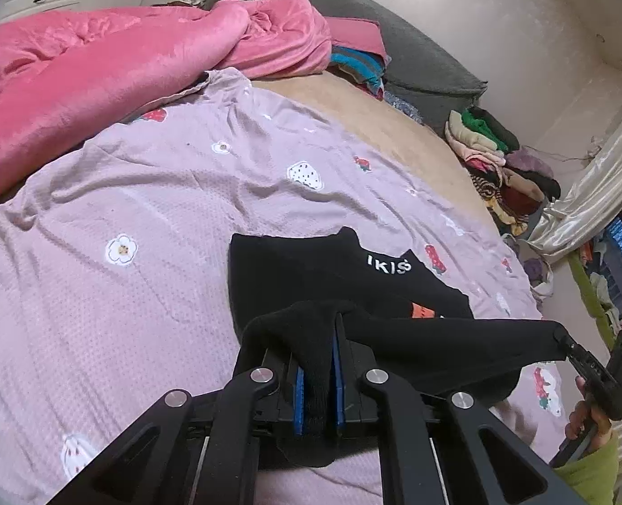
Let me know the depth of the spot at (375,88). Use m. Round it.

~1.40 m

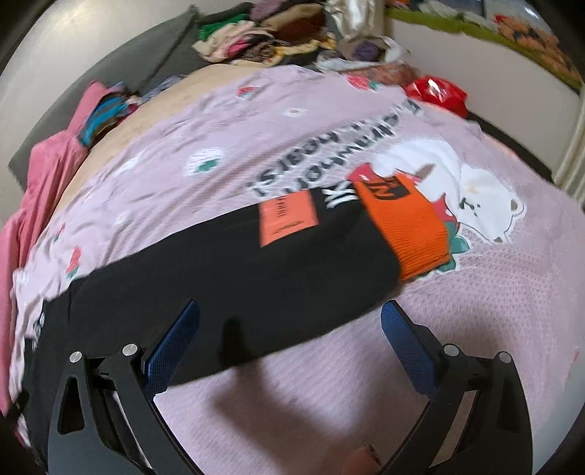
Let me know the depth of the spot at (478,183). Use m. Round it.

~0.14 m

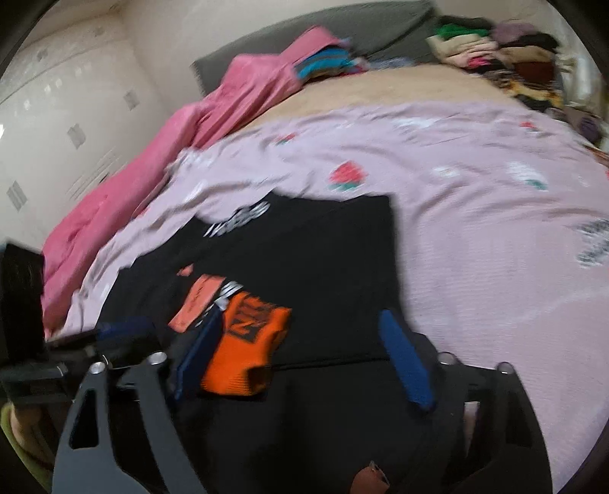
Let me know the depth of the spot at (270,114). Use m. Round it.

~0.86 m

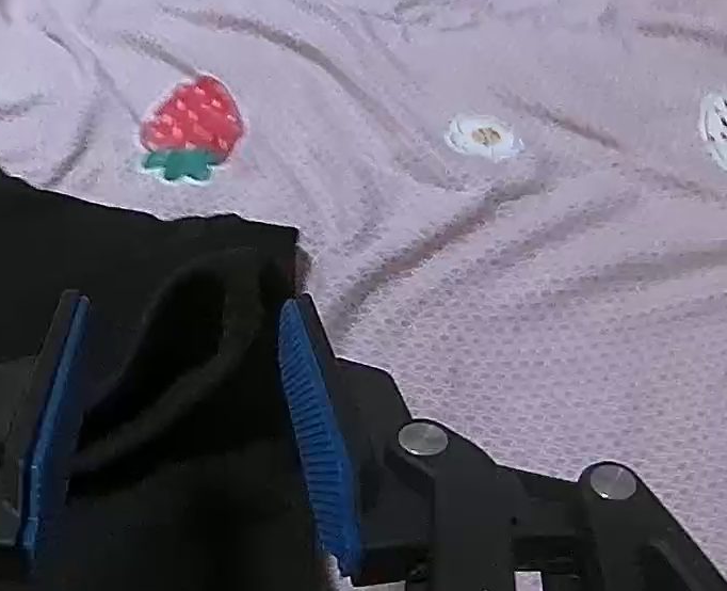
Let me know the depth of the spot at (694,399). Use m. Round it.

~0.21 m

